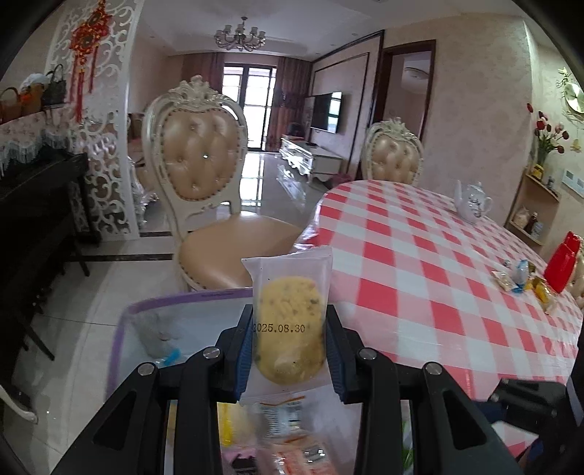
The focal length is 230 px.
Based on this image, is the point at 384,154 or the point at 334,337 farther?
the point at 384,154

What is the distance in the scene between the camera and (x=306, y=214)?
2.384 meters

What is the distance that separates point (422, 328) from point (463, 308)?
112mm

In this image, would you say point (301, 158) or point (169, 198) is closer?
point (169, 198)

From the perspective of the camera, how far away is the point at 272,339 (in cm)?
10.0

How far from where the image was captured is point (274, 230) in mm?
920

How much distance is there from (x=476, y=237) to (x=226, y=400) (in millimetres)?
802

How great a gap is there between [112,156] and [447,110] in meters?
2.564

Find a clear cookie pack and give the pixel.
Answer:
[290, 322]

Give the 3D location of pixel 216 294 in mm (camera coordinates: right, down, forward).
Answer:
(-85, 51, 258)

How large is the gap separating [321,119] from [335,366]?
4171 mm

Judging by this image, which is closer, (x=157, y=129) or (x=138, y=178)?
(x=157, y=129)

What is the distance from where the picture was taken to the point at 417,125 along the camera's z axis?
65.38 inches

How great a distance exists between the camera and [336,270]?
0.982 feet

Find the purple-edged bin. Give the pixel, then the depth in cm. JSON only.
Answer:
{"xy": [124, 322], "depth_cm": 19.0}

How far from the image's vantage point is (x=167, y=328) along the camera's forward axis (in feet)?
0.808

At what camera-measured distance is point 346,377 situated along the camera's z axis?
0.220ft

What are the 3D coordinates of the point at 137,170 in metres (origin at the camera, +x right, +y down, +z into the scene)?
(-1.226, -0.660, 1.452)

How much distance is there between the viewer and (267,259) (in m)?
0.118

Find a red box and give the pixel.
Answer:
[562, 263]
